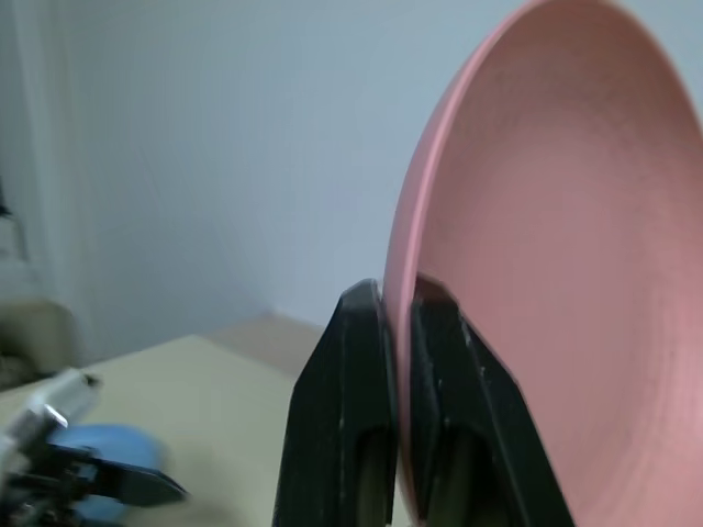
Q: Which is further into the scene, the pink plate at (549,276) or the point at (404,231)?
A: I think the pink plate at (549,276).
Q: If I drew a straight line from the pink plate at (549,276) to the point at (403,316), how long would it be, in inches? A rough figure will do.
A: Approximately 4 in.
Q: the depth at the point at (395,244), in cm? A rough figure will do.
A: Maybe 8 cm.
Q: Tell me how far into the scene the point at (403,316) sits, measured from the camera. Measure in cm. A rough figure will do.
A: 7 cm or so.
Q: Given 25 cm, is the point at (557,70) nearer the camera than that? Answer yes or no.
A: yes
